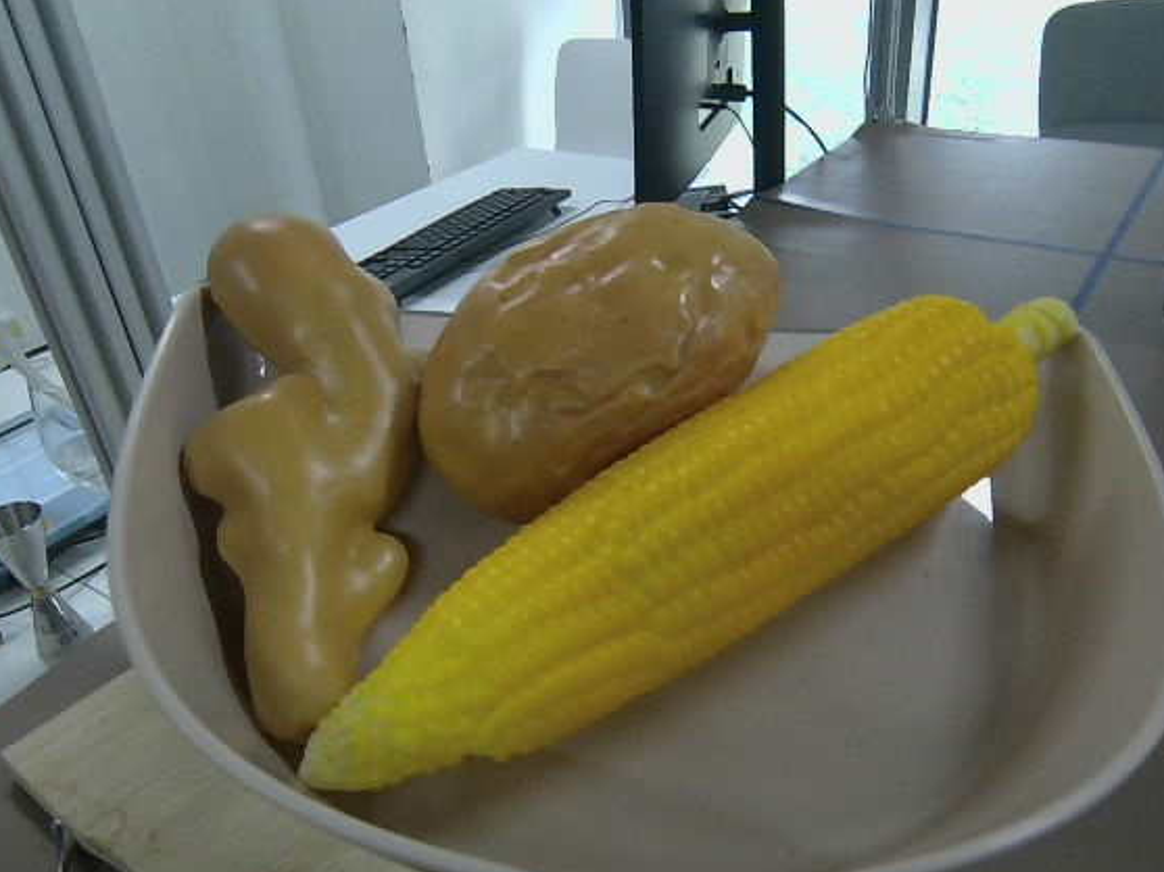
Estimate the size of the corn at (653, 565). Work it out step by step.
Physical size ≈ 17.5 cm
Edges: (310, 783), (1065, 306)
Size in pixels = √((1065 − 310)² + (783 − 306)²) = 893 px
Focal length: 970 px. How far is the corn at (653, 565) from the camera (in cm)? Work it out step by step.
Depth = focal length × physical size ÷ size in pixels = 970 × 17.5 ÷ 893 = 19.0 cm
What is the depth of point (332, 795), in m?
0.166
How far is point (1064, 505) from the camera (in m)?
0.200
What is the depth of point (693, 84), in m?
1.109
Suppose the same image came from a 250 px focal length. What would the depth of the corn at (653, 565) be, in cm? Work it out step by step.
Depth = focal length × physical size ÷ size in pixels = 250 × 17.5 ÷ 893 = 4.9 cm
